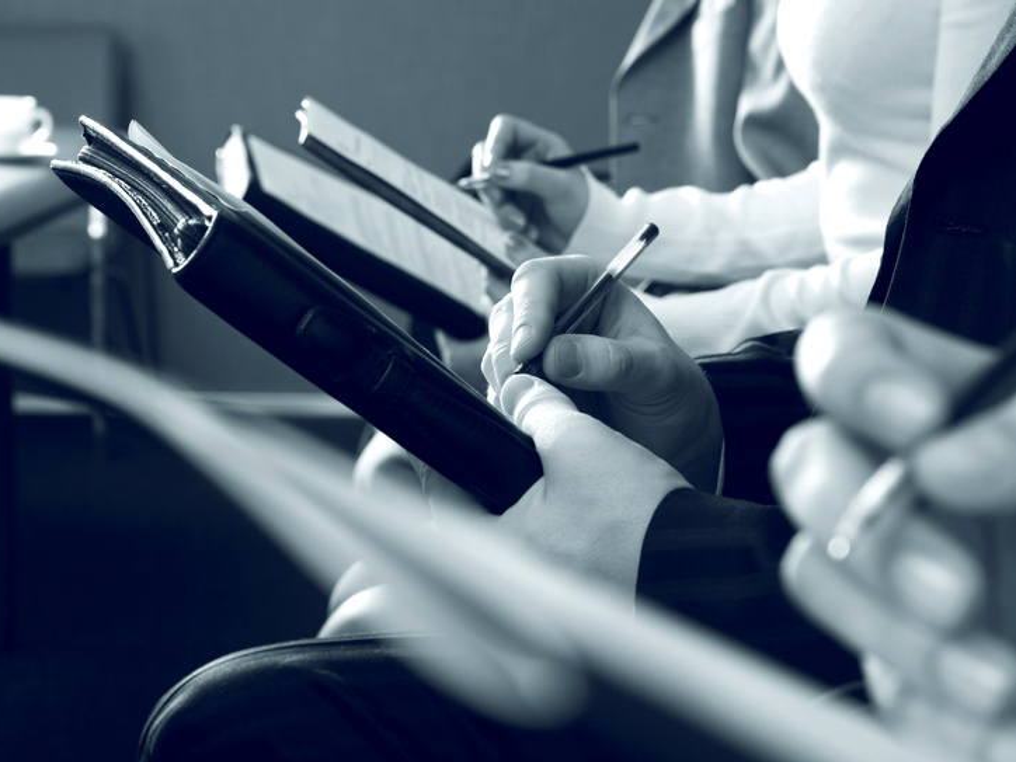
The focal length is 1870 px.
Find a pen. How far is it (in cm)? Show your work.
Position in the image: (557, 163)
Edges: (458, 185), (639, 145)
Span in the image = √((639 - 458)² + (185 - 145)²) = 185 px
Real span ≈ 12.5 cm
Distance = focal length × real span / span in the image = 1870 × 12.5 / 185 = 126.4 cm
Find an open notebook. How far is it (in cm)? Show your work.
Position in the image: (301, 312)
Edges: (82, 127), (528, 484)
Span in the image = √((528 - 82)² + (484 - 127)²) = 571 px
Real span ≈ 22.0 cm
Distance = focal length × real span / span in the image = 1870 × 22.0 / 571 = 72.0 cm
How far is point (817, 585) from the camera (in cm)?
55.8
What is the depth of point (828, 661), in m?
0.732
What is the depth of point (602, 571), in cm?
75.0
